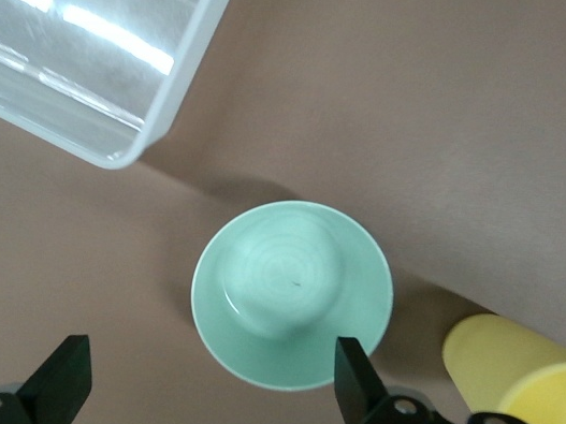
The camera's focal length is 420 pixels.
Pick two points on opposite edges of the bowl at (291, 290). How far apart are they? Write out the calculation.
Real size: about 12.2 cm
Edges: (211, 352), (371, 237)
Size in pixels = sqrt((371 - 211)^2 + (352 - 237)^2) = 197 px
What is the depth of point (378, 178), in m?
0.28
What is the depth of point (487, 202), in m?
0.28
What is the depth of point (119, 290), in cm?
29.4
